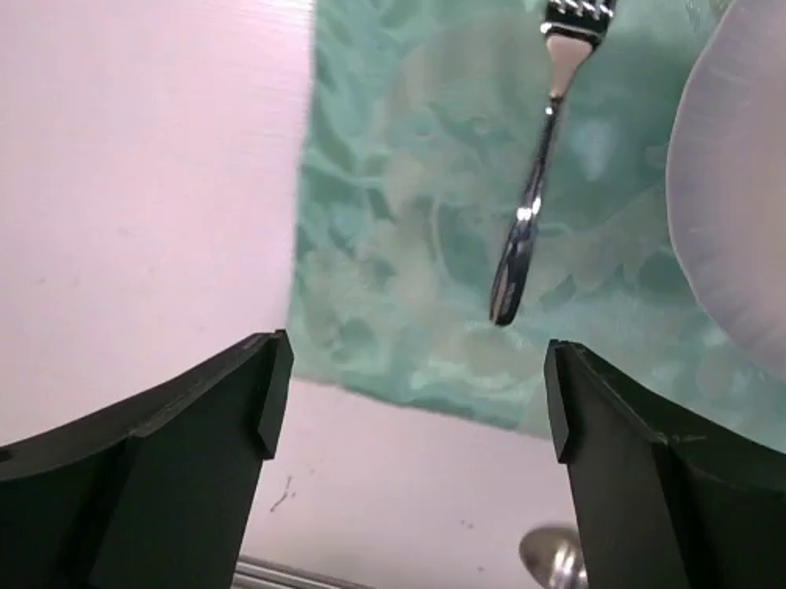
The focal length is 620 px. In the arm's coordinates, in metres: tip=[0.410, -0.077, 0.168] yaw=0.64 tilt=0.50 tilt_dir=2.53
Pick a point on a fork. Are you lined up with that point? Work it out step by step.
Fork: at (552, 107)
Where the gripper would land: (484, 188)
Error right in the image ≈ 0.029 m
Error up in the image ≈ 0.039 m
Image right, in the arm's axes = (cos(yaw), sin(yaw)) = (cos(0.64), sin(0.64)) = (0.802, 0.597)
Image up, in the arm's axes = (-sin(yaw), cos(yaw)) = (-0.597, 0.802)
Move = error right × image right + error up × image up = 0.029 × (0.802, 0.597) + 0.039 × (-0.597, 0.802) = (0.000, 0.049) m
New position = tip + move = (0.410, -0.077) + (0.000, 0.049) = (0.410, -0.028) m
Distance to move = √(0.000² + 0.049²) = 0.049 m
Lined up (within 0.02 m)? 0.049 ≥ 0.02, so no
